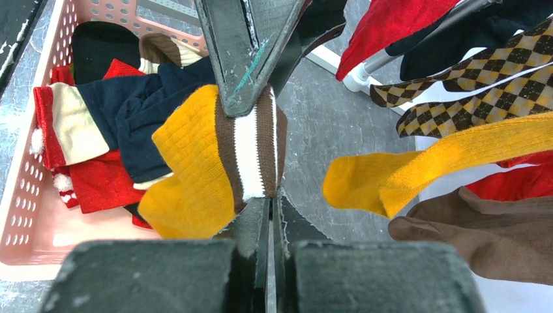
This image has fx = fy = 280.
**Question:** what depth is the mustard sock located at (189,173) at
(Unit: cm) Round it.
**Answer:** 17

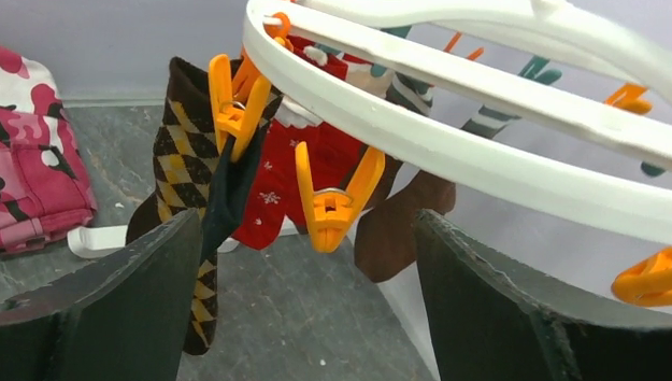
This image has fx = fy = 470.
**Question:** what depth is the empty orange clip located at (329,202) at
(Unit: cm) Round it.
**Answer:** 19

